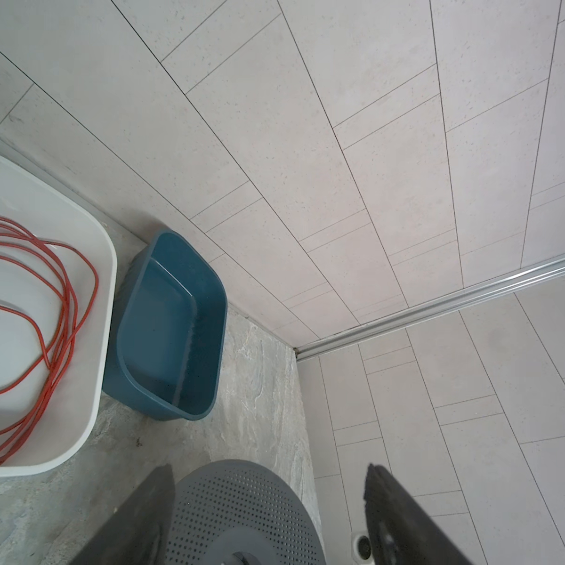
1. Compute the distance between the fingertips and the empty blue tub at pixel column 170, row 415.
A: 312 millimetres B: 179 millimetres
A
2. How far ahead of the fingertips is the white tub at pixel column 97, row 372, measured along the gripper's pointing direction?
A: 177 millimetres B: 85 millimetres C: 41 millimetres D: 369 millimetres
A
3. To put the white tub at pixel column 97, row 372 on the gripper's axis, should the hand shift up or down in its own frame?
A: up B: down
B
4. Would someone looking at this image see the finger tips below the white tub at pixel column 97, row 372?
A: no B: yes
B
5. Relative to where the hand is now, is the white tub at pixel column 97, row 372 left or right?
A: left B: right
A
